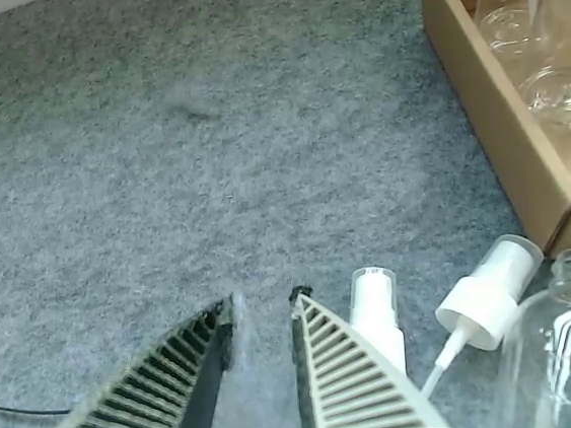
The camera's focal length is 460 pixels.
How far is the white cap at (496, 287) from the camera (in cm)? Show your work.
True size ≈ 5.8 cm
Edge pixels: (438, 365), (531, 242)
Size in the image = sqrt((531 - 438)^2 + (365 - 242)^2) = 154 px
Distance = focal length * true size / size in the image = 460 * 5.8 / 154 = 17.3 cm
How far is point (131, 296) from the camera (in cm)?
23.0
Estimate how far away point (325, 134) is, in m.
0.241
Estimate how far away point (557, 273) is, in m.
0.175
